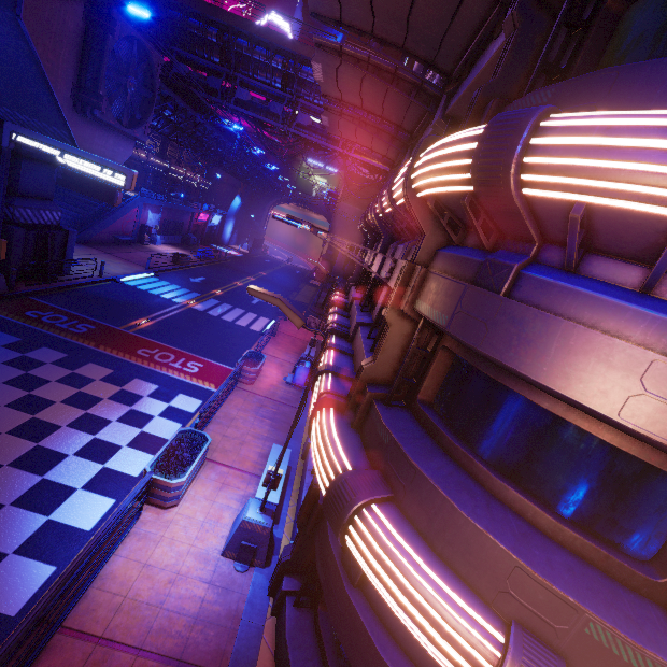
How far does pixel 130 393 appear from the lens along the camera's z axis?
12767mm

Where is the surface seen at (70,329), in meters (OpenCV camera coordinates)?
(-11.72, -0.18, 15.38)

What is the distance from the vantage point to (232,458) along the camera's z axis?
11.2 meters

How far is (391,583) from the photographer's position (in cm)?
382

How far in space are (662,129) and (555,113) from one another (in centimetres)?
97

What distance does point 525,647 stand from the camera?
325cm

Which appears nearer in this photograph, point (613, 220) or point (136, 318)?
point (613, 220)

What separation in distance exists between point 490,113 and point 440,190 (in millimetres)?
1386

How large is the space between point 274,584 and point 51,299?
58.4 feet

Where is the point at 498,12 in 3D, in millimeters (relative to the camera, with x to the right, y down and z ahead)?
(2941, -5721, 6062)

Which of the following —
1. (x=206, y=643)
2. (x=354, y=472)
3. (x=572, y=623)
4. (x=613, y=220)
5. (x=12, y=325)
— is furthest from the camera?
(x=12, y=325)

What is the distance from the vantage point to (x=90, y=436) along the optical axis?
10235 mm

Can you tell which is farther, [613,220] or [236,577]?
[236,577]

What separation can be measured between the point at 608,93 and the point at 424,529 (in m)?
5.02

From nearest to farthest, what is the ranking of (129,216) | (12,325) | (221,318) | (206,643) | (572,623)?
(572,623) → (206,643) → (12,325) → (221,318) → (129,216)

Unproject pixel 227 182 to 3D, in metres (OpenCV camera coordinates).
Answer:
(-18.46, -26.39, 59.80)

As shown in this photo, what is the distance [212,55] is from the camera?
2614 centimetres

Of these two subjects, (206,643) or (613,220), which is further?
(206,643)

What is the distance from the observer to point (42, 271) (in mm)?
18770

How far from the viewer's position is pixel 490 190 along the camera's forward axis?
363 cm

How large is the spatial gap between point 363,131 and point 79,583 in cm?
1837

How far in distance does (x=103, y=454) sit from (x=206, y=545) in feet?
13.6

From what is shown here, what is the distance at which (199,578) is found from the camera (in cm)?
747
